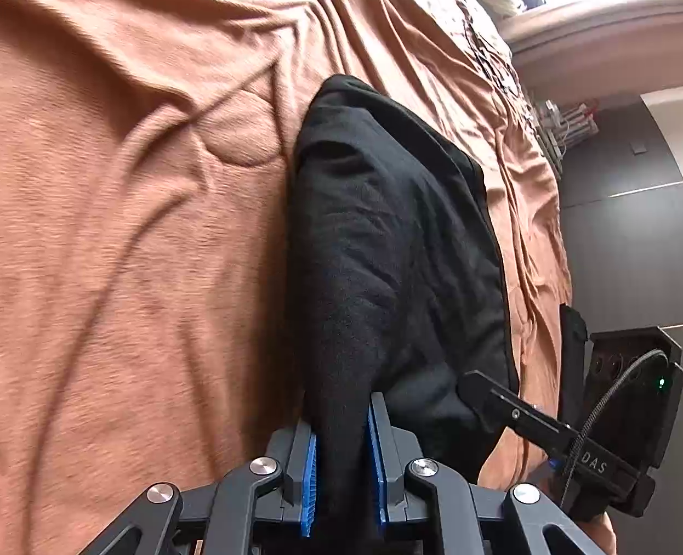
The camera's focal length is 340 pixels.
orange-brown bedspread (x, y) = (91, 236)
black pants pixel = (392, 263)
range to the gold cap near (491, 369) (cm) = Not in this picture.
